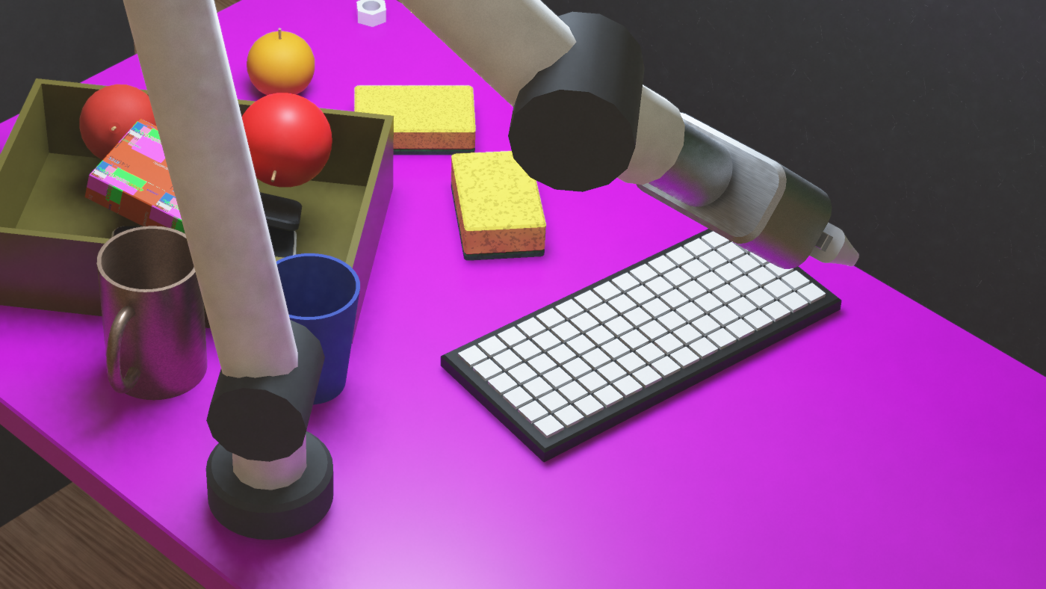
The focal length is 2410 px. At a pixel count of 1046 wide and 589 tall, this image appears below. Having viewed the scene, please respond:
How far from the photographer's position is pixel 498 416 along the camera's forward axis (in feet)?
5.952

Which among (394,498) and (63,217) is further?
(63,217)

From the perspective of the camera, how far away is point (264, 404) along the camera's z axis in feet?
5.366

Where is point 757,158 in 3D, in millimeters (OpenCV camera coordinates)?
(138, -80, 1423)

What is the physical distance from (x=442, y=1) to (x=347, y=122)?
68.0 cm

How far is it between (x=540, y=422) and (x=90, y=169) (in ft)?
1.595

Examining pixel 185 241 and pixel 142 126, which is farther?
pixel 142 126

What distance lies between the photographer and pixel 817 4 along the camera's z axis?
7.285 feet

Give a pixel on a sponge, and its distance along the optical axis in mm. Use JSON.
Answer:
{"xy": [424, 116], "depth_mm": 2061}

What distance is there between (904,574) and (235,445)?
48.2cm

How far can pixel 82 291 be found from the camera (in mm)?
1876

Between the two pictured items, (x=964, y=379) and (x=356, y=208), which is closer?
(x=964, y=379)

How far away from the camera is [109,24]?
2588mm

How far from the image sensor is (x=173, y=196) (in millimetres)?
1875

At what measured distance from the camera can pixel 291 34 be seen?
210.2 cm

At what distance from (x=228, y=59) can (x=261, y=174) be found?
0.927 ft

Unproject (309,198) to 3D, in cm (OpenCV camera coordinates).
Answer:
(-17.8, -8.0, 200.9)

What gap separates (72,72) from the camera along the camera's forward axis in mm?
2581
